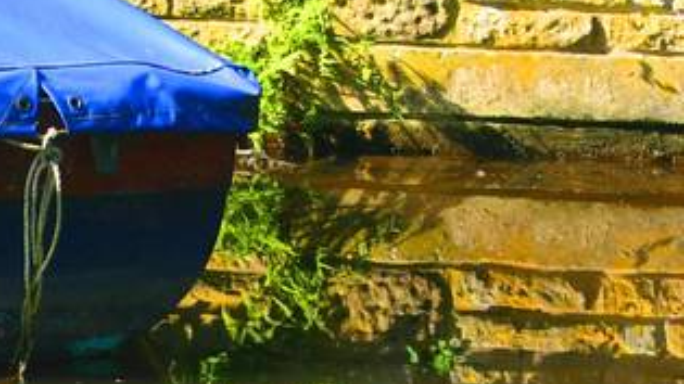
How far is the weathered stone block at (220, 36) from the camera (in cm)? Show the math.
Edge pixels: (166, 22), (259, 26)
True size: about 30.9 cm
Size in the image = sqrt((259 - 166)^2 + (26 - 22)^2) = 93 px
Focal length: about 4650 px
Distance = focal length * true size / size in the image = 4650 * 30.9 / 93 = 1545.0 cm
